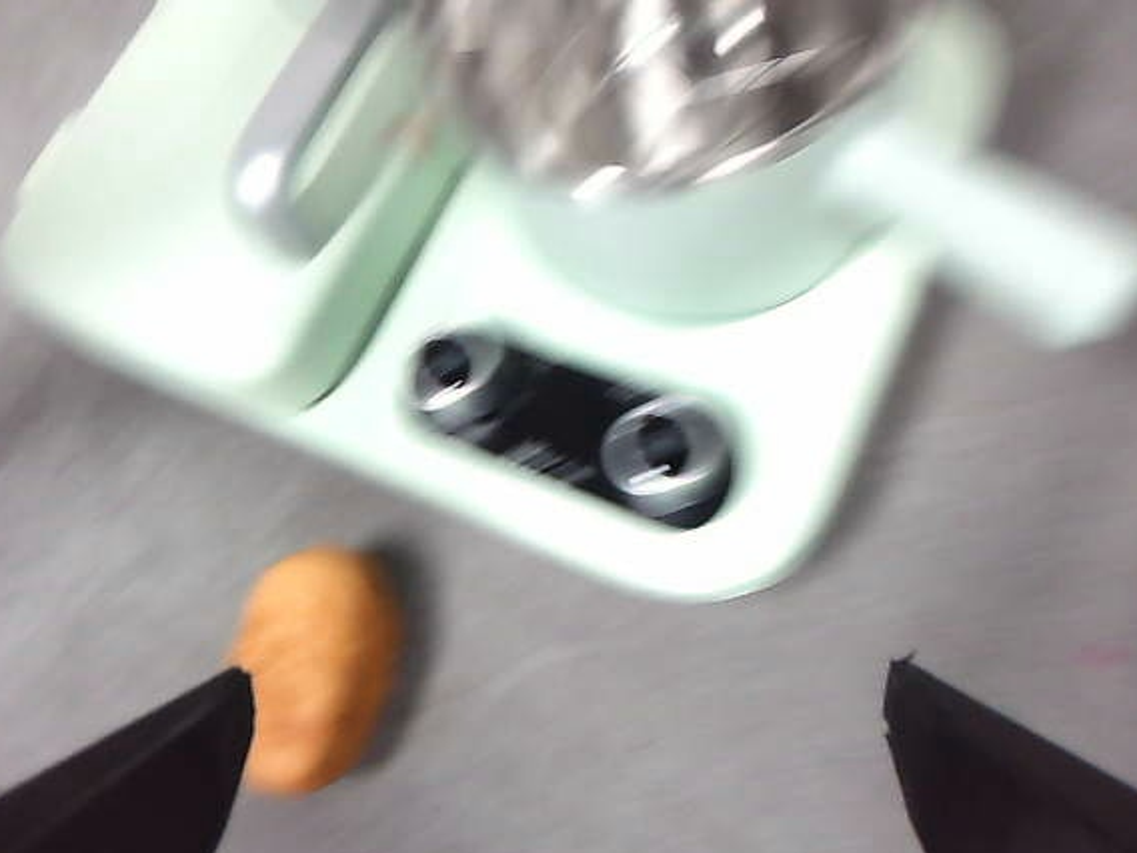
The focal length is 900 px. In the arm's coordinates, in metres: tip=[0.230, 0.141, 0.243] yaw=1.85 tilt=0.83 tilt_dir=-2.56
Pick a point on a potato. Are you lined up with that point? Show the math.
Potato: at (321, 665)
Going straight down, the gripper lands at: (757, 804)
Gap right in the image ≈ -0.147 m
Gap up in the image ≈ 0.045 m
Image right, in the arm's axes = (cos(yaw), sin(yaw)) = (cos(1.85), sin(1.85)) = (-0.276, 0.961)
Image up, in the arm's axes = (-sin(yaw), cos(yaw)) = (-0.961, -0.276)
Move = gap right × image right + gap up × image up = -0.147 × (-0.276, 0.961) + 0.045 × (-0.961, -0.276) = (-0.003, -0.154) m
Target = tip + move = (0.230, 0.141) + (-0.003, -0.154) = (0.227, -0.013) m
Length of the move = √((-0.003)² + (-0.154)²) = 0.154 m
Lined up (within 0.02 m)? 0.154 ≥ 0.02, so no
